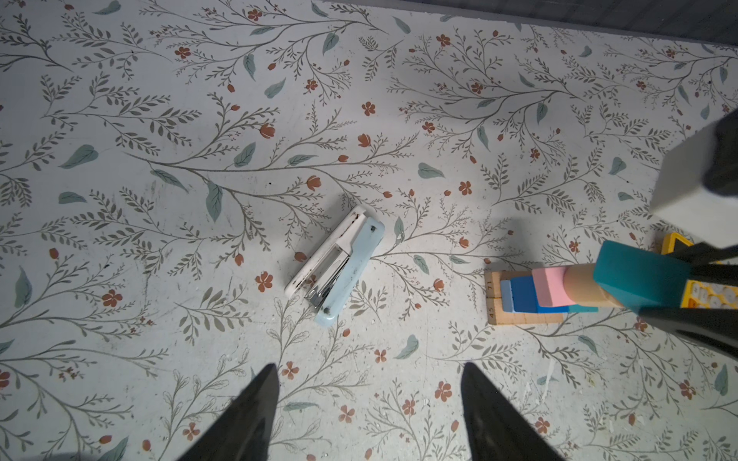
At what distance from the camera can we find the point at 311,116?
0.292 metres

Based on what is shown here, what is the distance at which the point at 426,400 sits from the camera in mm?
245

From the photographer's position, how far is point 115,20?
28.5 centimetres

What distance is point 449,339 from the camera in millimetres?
260

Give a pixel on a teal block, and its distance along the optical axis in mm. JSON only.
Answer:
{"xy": [639, 275], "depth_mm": 162}

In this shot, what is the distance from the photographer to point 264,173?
0.888 ft

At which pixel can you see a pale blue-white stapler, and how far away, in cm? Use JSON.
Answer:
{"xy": [339, 263], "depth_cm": 23.5}

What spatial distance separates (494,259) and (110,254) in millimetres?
376

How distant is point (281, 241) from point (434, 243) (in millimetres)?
159

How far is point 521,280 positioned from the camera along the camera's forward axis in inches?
9.27

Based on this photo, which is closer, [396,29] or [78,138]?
[78,138]

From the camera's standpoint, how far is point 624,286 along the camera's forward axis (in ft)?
0.533

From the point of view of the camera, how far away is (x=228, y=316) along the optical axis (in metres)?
0.237

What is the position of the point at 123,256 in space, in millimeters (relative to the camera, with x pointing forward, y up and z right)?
(236, -22, -224)

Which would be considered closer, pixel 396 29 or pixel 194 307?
pixel 194 307

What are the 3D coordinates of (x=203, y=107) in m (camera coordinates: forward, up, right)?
(0.277, 0.124, -0.177)

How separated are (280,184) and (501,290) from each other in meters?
0.248

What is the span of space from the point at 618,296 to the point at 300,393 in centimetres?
25.2
